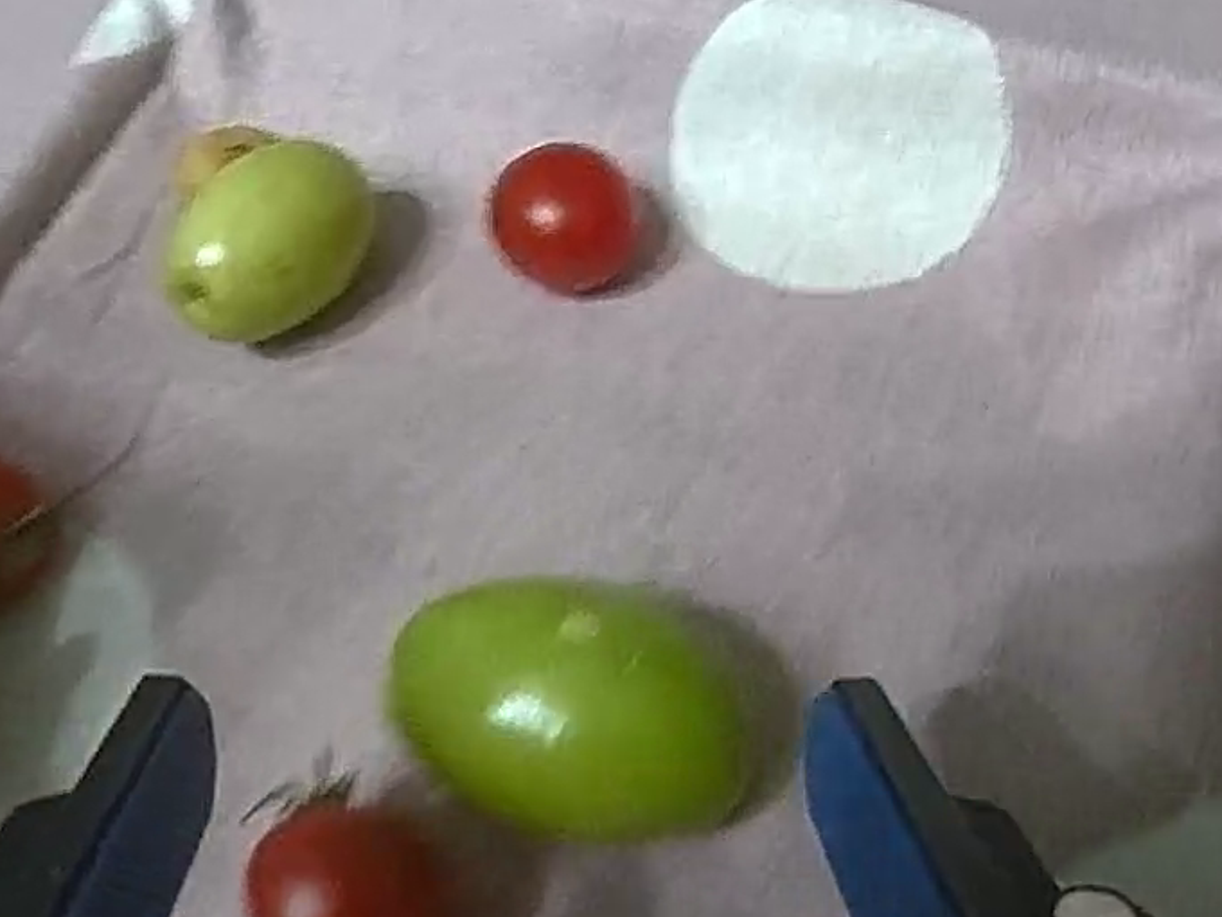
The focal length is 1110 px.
Which way would you flick the green fruit near (x=572, y=709), left or right from the camera's view, to shrink its gap to the small red tomato near (x=338, y=907)?
=> Left
Suppose wrapping paper unrolled sideways across the frame reached the small red tomato near (x=338, y=907) first and the green fruit near (x=572, y=709) second. Which edge, right or left, did it start at?
=> Left
If a horizontal line swept up the image from its bottom edge, which would it touch first, the small red tomato near (x=338, y=907) or the green fruit near (x=572, y=709)?
=> The small red tomato
Sweeping your gaze down the frame from its upper edge, which would you notice first, the small red tomato near (x=338, y=907) or the green fruit near (x=572, y=709)?
=> The green fruit
